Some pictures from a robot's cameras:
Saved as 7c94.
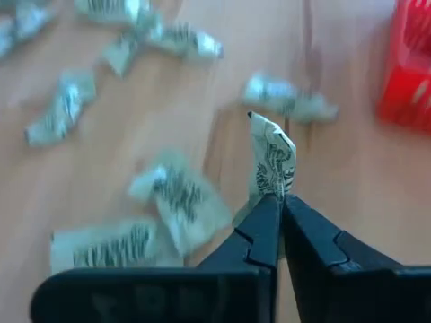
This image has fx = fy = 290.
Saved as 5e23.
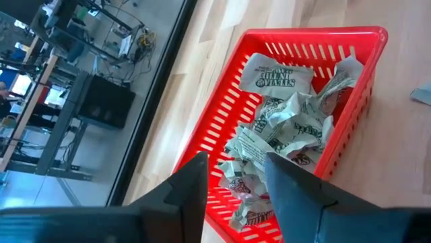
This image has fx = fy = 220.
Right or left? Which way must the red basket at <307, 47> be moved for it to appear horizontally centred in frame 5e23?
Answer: left
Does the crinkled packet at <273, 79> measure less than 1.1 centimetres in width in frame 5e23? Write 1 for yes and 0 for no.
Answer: 0
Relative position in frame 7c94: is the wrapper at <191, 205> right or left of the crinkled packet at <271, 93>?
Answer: left
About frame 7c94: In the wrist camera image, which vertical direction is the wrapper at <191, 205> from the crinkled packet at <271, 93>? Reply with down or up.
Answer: down
